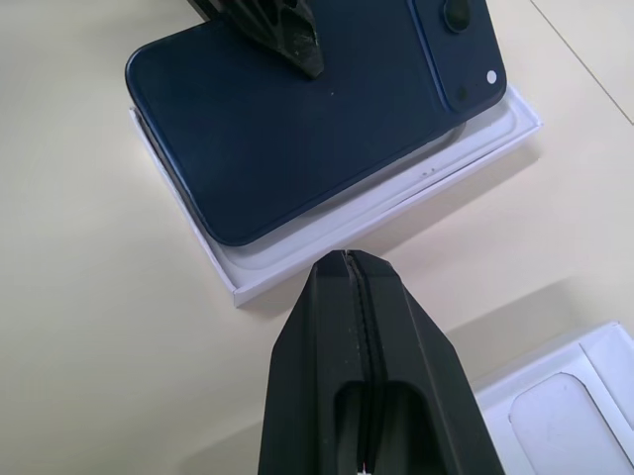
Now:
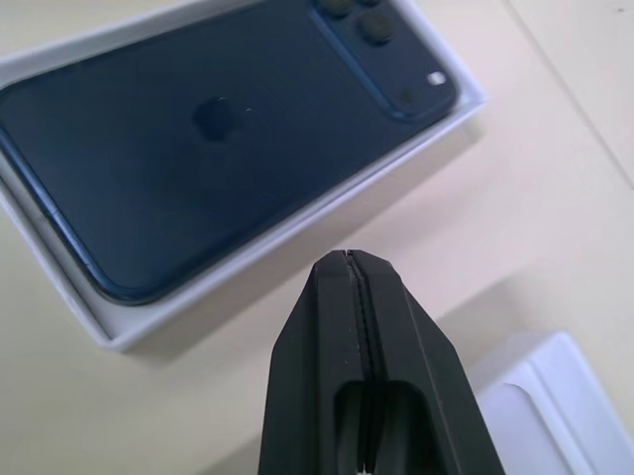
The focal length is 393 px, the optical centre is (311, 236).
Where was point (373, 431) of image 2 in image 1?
on the gripper
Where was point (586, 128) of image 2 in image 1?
out of view
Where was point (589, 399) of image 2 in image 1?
out of view
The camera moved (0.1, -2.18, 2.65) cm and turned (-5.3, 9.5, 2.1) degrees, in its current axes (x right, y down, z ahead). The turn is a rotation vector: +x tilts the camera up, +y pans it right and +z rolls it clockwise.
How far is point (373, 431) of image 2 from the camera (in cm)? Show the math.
In image 1: it moves with the camera, so can't triangulate
Depth ≈ 6.3 cm
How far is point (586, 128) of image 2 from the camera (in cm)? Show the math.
In image 1: out of view, so can't triangulate
Depth ≈ 21.0 cm
